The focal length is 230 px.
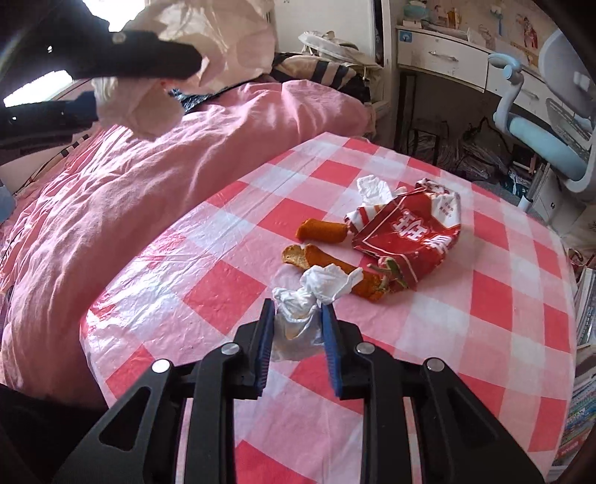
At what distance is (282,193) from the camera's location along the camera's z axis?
0.28 metres

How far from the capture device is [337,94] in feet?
1.55

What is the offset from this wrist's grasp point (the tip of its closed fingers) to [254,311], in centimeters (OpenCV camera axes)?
(-3.5, 1.1, 4.3)

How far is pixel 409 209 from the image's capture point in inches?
7.88

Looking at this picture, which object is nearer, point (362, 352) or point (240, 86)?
point (362, 352)

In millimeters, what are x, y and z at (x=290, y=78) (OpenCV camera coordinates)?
(-20, -496, 526)

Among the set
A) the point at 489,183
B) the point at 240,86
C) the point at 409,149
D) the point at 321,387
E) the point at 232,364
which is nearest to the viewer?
the point at 232,364

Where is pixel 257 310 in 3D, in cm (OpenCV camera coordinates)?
(-3.2, 4.7, 17.3)

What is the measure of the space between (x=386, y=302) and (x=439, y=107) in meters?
1.56

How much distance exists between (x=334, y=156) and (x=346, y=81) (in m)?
0.45

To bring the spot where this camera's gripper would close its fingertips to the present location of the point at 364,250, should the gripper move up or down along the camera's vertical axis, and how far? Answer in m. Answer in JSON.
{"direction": "up", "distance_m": 0.036}

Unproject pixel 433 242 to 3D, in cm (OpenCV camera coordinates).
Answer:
(12.2, -0.7, 18.0)

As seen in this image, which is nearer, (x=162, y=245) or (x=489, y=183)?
(x=162, y=245)

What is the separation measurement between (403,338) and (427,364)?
0.10m

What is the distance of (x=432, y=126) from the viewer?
1.06 m

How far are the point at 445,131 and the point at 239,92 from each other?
3.939 ft

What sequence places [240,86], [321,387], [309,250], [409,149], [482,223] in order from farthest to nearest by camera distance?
[409,149] → [240,86] → [482,223] → [309,250] → [321,387]

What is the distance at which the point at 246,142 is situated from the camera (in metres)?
0.33

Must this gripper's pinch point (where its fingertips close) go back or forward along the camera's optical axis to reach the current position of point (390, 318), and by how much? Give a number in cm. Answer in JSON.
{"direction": "forward", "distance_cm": 3.2}

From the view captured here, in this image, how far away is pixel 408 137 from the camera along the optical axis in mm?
1073

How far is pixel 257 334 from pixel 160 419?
52 mm

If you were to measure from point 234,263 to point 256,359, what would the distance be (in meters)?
0.14

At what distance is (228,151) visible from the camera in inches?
12.29

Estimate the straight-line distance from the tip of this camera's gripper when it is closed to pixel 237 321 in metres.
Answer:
0.06

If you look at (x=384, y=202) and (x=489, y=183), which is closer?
(x=384, y=202)

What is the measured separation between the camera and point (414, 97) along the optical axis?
1.11m

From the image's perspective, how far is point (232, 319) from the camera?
6.63 inches
